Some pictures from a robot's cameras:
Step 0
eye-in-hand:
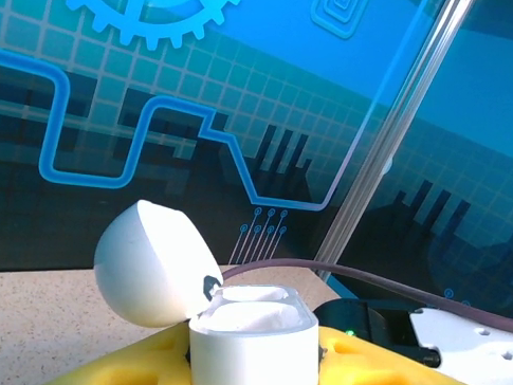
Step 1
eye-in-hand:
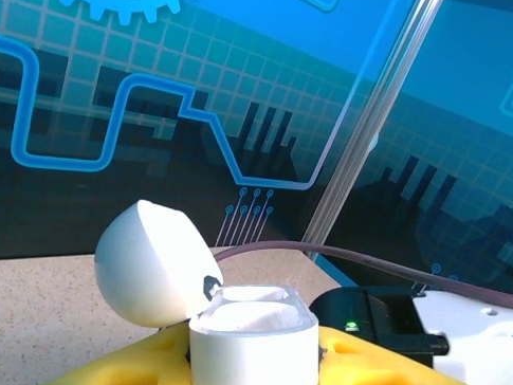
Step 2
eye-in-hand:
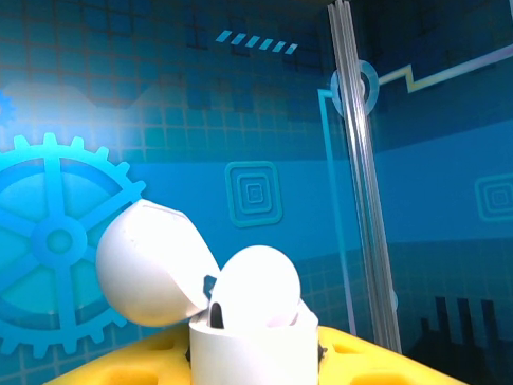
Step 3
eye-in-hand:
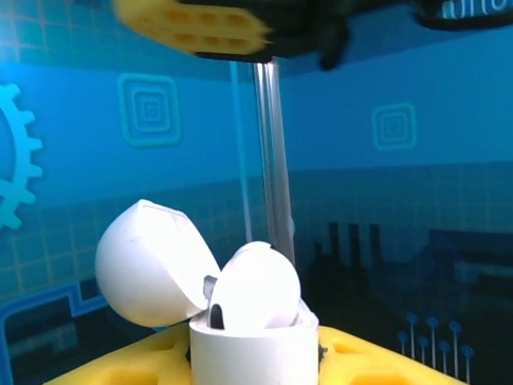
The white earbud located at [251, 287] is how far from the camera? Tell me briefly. Estimated at 67 millimetres.
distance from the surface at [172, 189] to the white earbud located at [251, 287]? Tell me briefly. Roughly 653 millimetres.
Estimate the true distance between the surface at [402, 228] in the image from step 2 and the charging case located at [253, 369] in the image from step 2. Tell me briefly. That's roughly 827 millimetres.
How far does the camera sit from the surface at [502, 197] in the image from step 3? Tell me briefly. Close to 621 millimetres.
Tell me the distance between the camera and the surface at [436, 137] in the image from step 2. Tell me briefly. Roughly 768 millimetres from the viewpoint.
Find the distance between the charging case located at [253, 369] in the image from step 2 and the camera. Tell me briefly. I'd say 64 millimetres.
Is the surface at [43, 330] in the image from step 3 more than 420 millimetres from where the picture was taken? yes
